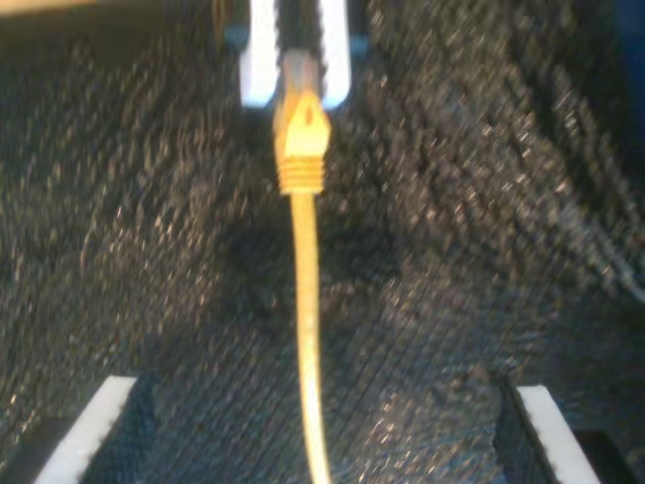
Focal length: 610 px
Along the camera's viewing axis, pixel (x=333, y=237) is 42.2 centimetres out.
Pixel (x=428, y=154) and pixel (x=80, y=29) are 26.4 centimetres apart.
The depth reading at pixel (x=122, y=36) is 44.1 centimetres.
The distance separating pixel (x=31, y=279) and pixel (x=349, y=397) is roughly 22.8 centimetres.
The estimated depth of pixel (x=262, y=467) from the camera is 39.7 centimetres.
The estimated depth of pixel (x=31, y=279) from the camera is 41.8 centimetres.
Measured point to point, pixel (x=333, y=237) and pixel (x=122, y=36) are 20.8 centimetres apart.
